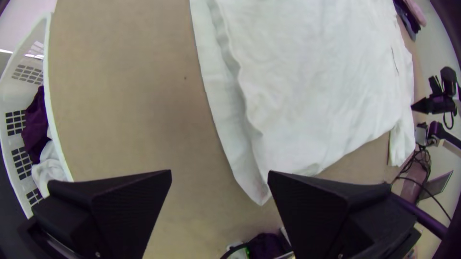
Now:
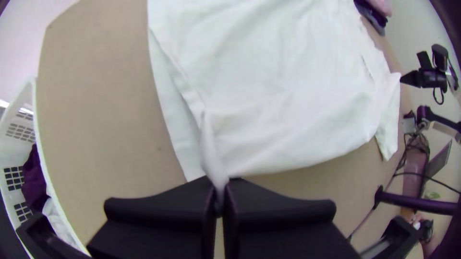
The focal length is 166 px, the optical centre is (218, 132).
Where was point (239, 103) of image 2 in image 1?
[279, 49]
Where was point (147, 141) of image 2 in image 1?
[173, 69]
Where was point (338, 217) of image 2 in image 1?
hidden
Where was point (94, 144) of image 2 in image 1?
[110, 70]
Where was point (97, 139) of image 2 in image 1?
[114, 65]
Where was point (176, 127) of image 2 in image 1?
[209, 59]
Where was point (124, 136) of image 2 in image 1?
[147, 62]
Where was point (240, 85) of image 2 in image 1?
[281, 33]
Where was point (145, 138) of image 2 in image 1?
[171, 66]
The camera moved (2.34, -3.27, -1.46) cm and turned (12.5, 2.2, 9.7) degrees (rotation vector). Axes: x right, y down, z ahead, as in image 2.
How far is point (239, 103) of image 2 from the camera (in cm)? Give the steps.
In image 1: (279, 49)
Lens distortion: too large to triangulate
Estimated depth ≈ 19.9 cm
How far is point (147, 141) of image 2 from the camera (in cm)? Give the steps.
In image 1: (173, 69)
Lens distortion: too large to triangulate
Estimated depth ≈ 19.0 cm
